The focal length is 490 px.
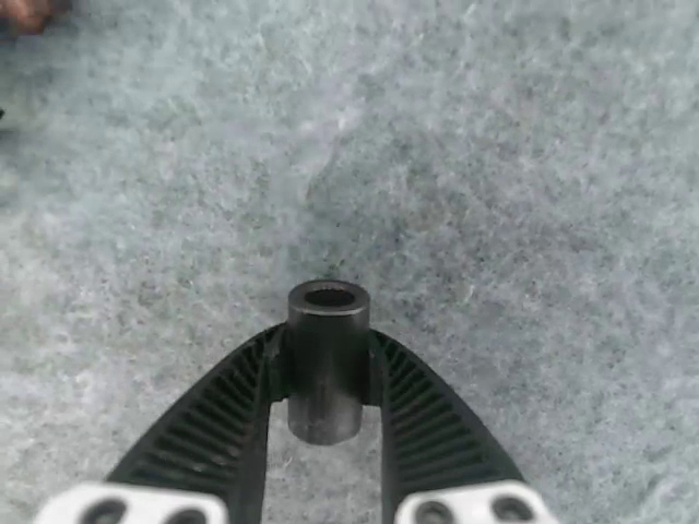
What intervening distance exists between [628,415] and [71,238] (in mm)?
162

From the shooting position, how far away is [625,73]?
0.425 ft

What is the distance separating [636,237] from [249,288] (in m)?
0.107

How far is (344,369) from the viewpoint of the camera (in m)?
0.112

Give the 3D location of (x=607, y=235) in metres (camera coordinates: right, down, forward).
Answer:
(0.068, -0.008, 0.136)

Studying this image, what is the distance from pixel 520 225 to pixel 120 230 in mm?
107

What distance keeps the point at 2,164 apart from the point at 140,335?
0.184 feet

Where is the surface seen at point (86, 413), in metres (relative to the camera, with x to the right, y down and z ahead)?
(-0.075, 0.041, 0.135)

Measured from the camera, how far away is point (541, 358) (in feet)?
0.459

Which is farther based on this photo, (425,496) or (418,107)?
(418,107)

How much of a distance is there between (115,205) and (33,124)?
1.11 inches

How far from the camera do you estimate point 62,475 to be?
0.137m

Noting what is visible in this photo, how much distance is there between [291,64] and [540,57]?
64mm

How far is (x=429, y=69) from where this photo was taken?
12.7 cm

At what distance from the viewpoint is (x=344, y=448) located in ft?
0.460

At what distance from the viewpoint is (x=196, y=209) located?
5.12 inches

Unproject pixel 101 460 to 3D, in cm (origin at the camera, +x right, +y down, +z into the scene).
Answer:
(-7.2, 5.5, 13.7)

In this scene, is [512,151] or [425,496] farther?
[512,151]

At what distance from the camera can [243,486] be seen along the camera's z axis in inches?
3.18

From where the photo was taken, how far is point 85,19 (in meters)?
0.122
